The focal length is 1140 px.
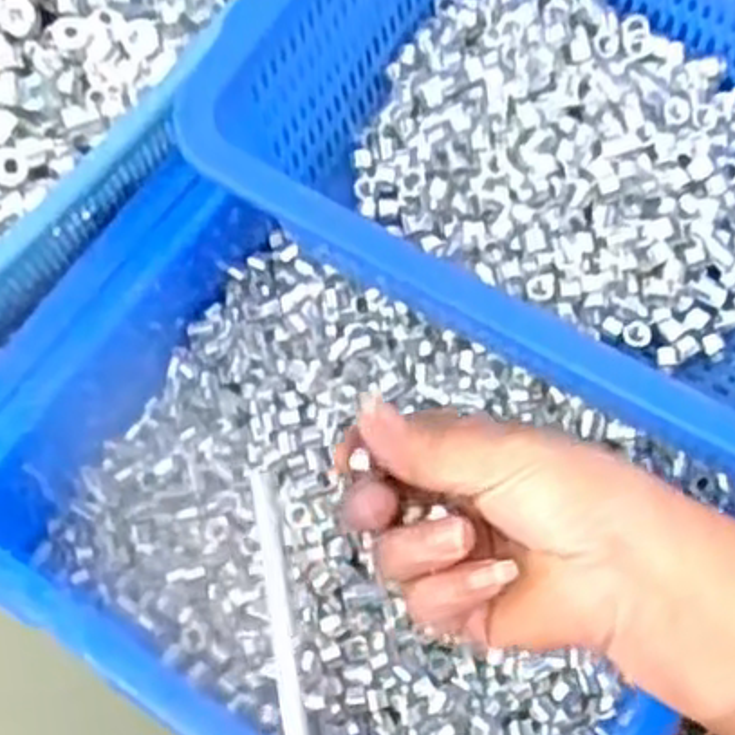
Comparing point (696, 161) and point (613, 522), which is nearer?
point (613, 522)

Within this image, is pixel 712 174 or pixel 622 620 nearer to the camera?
pixel 622 620

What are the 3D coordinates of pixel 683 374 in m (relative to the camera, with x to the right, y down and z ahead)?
(0.140, 0.004, 0.500)

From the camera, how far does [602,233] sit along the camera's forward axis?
20.12 inches

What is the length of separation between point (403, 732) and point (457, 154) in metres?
0.258

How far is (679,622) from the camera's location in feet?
1.204

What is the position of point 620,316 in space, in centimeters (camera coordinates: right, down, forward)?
(11.2, -2.1, 50.6)

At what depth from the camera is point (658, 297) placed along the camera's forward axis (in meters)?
0.507

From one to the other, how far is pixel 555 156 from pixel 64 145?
0.232m

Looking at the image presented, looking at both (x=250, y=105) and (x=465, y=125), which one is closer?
(x=250, y=105)

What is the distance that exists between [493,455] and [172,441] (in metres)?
0.217

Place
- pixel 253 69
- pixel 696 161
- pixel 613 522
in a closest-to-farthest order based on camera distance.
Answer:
pixel 613 522
pixel 253 69
pixel 696 161

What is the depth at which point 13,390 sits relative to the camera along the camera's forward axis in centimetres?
50.9

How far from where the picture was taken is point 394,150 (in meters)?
0.537

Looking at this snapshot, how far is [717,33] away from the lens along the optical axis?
1.767 feet

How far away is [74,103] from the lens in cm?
57.4

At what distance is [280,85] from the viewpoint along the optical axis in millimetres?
494

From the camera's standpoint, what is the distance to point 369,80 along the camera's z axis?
549 millimetres

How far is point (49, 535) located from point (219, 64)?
23.4cm

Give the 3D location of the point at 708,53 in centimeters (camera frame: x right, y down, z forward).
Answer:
(15.9, -14.3, 54.5)

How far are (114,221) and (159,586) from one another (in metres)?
0.168

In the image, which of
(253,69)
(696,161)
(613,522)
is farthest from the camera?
(696,161)

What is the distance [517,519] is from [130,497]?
23.7 centimetres
